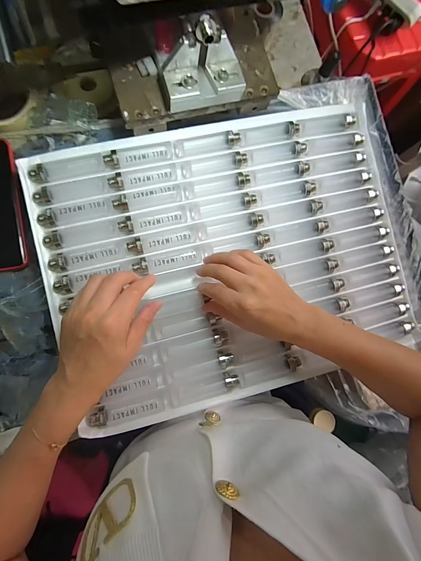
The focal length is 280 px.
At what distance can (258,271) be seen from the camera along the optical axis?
291mm

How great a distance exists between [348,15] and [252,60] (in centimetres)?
57.5

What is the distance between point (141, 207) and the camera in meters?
0.339

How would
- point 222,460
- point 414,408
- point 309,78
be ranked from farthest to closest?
1. point 309,78
2. point 414,408
3. point 222,460

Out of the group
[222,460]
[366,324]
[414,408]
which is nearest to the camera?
[222,460]

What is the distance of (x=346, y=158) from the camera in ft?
1.265

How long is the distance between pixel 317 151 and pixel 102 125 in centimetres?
29.0

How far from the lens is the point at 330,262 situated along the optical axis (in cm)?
37.6

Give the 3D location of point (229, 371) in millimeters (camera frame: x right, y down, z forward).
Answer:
(23, 113, 352)

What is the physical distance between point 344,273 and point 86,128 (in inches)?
15.43

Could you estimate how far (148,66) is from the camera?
0.328m

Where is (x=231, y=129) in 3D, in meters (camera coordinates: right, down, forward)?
(0.027, -0.197, 0.366)

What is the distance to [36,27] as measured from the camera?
37.2 cm

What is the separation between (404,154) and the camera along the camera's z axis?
0.972m

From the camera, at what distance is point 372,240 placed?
15.57 inches

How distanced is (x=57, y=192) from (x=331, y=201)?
34.7cm

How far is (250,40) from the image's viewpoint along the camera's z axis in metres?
0.359

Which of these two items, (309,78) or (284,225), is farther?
(309,78)

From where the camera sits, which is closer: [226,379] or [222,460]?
[222,460]

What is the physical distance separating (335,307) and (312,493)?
219mm

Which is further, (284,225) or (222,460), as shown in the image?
(284,225)

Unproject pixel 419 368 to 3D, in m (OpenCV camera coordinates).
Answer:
(0.213, 0.090, 0.297)

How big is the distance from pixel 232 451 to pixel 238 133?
36.3 centimetres
